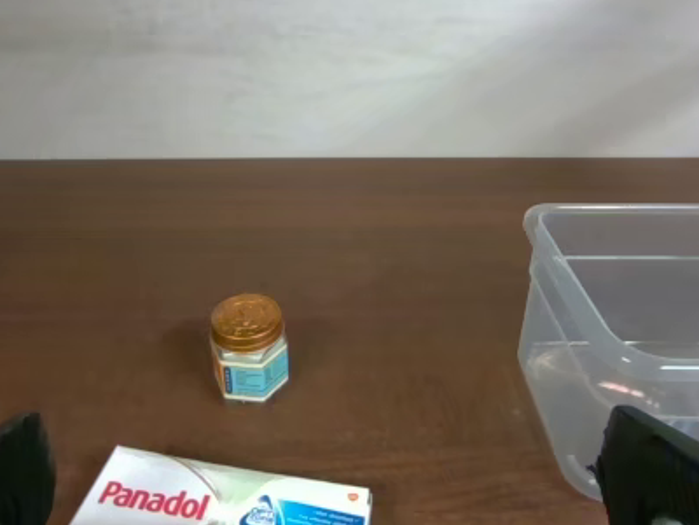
<question>Is the box located at (168, 503) less than 70 mm from where the fingers end?</question>
<answer>no</answer>
<question>how much left or right till im lined up with the jar
A rough figure will do.</question>
<answer>For the jar: 46 mm to the left.</answer>
<question>At what distance from the camera does the jar appear? A rough figure will do.</question>
<answer>310 mm or so.</answer>
